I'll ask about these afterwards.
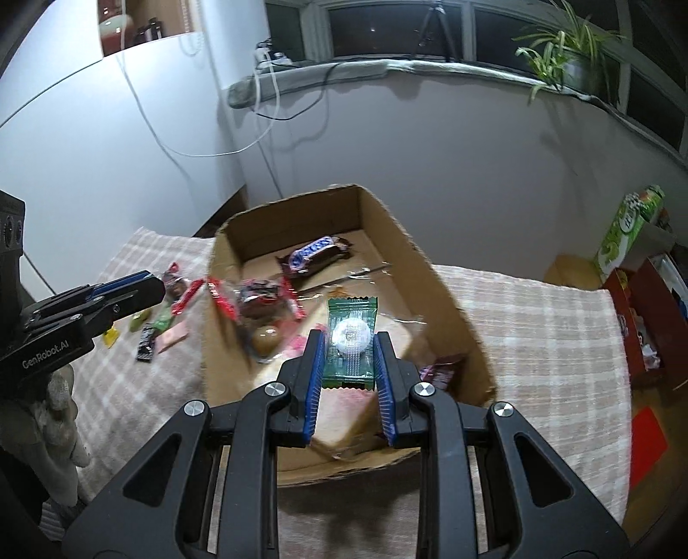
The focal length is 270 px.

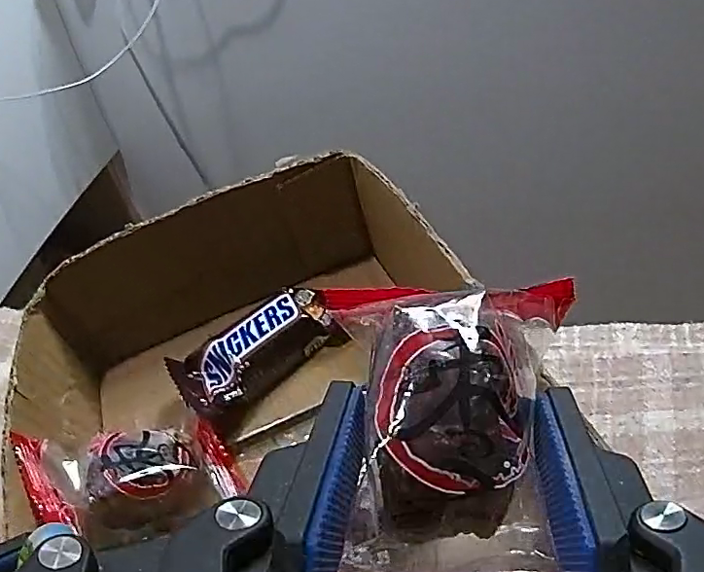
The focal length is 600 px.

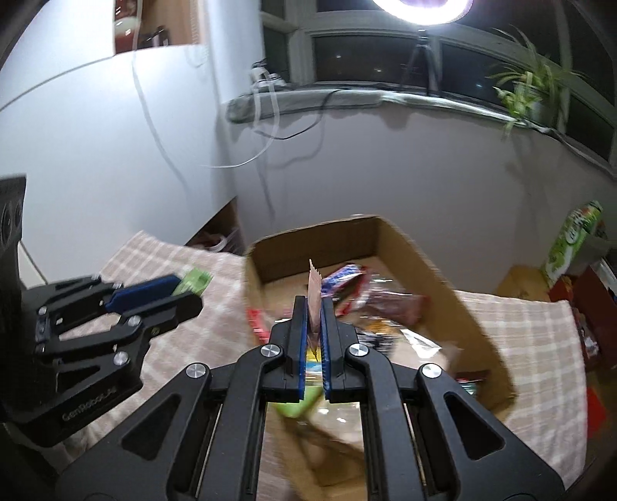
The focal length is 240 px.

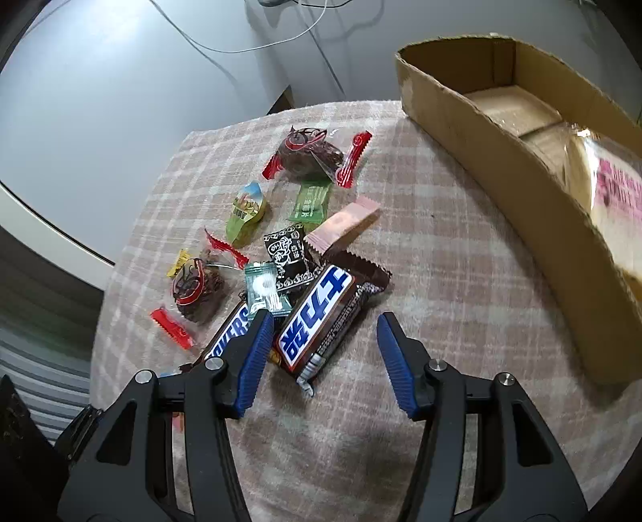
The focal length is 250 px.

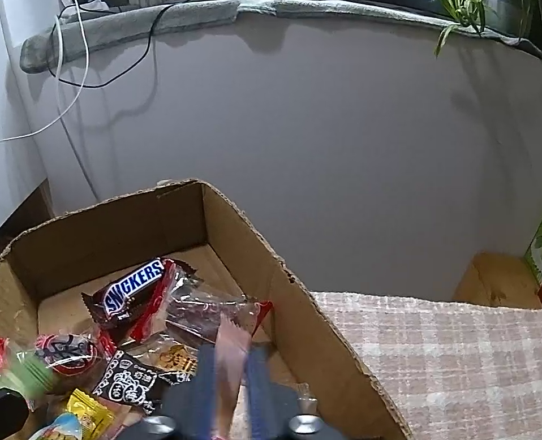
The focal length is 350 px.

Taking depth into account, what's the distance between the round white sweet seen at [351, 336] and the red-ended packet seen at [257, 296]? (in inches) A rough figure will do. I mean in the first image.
~5 inches
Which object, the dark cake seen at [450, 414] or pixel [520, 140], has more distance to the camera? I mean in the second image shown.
Pixel [520, 140]
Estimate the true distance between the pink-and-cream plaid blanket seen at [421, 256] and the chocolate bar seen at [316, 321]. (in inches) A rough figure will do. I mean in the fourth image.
~3 inches
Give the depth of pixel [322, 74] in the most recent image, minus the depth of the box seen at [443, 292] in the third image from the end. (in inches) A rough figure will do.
13 inches
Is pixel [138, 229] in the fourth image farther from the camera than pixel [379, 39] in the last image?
No
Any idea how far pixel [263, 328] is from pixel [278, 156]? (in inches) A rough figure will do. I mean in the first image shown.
~23 inches
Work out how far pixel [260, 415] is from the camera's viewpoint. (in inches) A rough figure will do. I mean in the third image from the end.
~2 inches
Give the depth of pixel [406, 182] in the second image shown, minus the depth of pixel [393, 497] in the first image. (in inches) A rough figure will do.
22 inches
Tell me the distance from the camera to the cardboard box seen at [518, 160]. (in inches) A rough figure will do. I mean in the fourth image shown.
~3 inches
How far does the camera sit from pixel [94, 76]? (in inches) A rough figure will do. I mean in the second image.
~27 inches
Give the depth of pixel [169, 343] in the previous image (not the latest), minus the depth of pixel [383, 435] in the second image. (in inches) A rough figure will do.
2 inches
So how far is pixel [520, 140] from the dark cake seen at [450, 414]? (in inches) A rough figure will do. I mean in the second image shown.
~22 inches
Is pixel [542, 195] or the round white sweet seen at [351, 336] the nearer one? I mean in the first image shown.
The round white sweet seen at [351, 336]
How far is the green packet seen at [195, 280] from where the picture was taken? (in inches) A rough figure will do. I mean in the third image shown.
~6 inches
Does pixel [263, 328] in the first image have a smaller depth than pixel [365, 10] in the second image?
Yes
